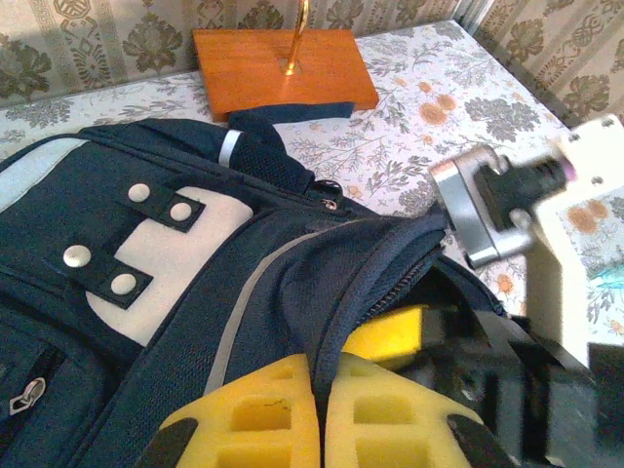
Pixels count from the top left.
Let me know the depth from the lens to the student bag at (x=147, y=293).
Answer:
Roughly 0.230m.
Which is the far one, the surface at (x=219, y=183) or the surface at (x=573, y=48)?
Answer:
The surface at (x=573, y=48).
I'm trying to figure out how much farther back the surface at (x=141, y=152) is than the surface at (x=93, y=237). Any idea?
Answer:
Roughly 0.048m.
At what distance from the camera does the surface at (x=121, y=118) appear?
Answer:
Roughly 0.402m.
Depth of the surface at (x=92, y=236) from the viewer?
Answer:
Roughly 0.237m.
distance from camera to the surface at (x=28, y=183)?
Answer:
Roughly 0.247m.
